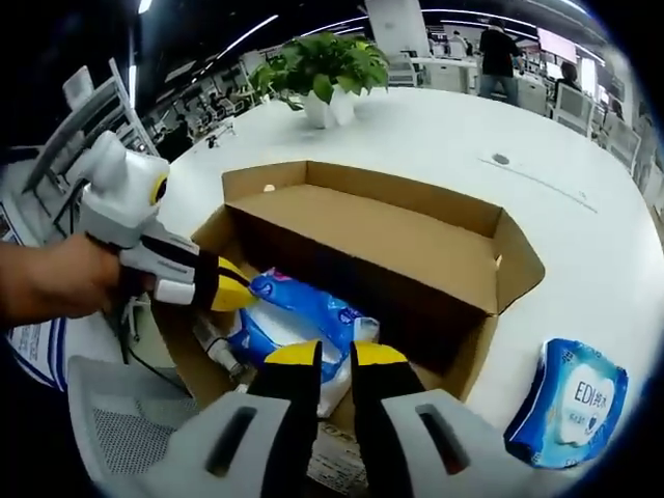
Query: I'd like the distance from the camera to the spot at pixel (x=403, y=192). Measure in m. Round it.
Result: 0.26 metres
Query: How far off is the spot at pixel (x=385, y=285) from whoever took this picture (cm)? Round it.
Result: 15 centimetres
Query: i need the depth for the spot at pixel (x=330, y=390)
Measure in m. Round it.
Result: 0.14 metres
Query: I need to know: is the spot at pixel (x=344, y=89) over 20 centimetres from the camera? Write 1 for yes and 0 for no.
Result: 1
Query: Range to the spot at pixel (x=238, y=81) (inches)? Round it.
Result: 174 inches
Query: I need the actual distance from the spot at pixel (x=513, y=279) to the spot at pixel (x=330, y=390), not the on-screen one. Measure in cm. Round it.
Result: 15 centimetres
